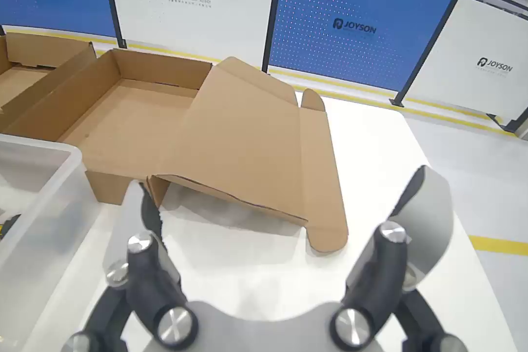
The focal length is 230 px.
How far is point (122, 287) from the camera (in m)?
0.075
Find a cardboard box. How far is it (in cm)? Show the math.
Pixel: (228, 131)
Endpoints: (40, 100), (335, 168)
Size in the image = sqrt((335 - 40)^2 + (168 - 100)^2) = 303 px
Real size ≈ 48.1 cm
Distance from the camera = focal length * real size / size in the image = 230 * 48.1 / 303 = 36.5 cm
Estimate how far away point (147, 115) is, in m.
0.434
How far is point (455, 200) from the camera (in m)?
1.544
